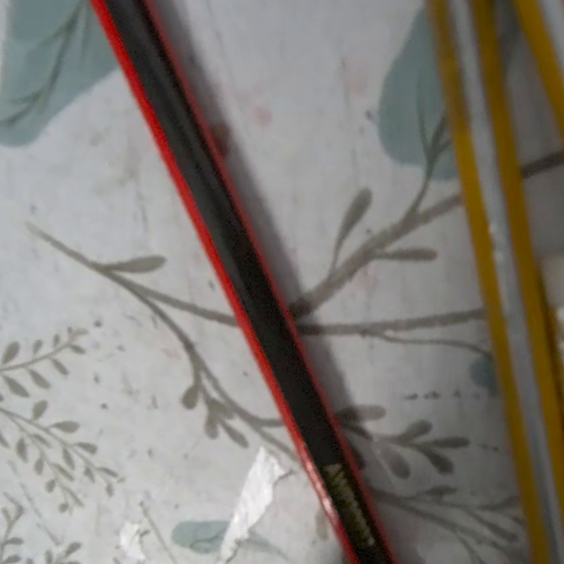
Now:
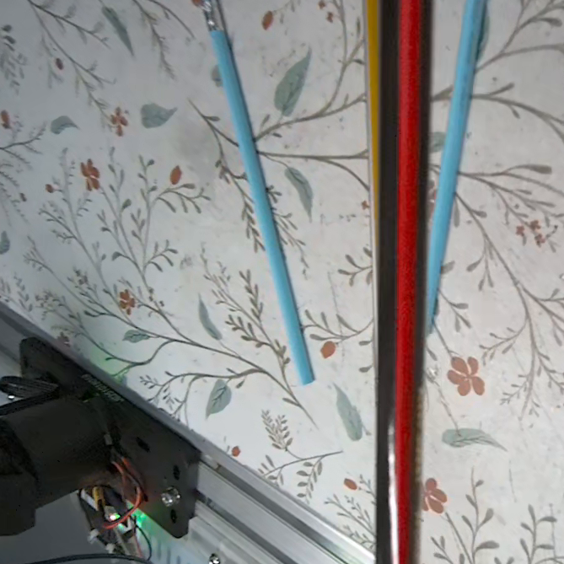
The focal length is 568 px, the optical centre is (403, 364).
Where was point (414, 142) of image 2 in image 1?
moved
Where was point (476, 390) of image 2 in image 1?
out of view
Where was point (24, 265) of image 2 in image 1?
out of view
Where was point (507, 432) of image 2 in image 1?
out of view
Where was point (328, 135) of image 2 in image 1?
out of view
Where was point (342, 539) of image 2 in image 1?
out of view
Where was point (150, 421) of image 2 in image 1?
out of view
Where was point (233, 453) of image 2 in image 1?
out of view
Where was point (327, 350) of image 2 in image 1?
out of view
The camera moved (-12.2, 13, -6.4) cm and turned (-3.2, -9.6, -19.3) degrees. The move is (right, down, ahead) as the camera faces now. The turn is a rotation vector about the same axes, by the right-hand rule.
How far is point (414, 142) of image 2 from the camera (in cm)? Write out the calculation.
Same point in image 1: it moved, so can't triangulate
Depth by eye ≈ 7.0 cm
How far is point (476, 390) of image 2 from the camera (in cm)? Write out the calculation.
Same point in image 1: out of view, so can't triangulate
Depth by eye ≈ 25.5 cm
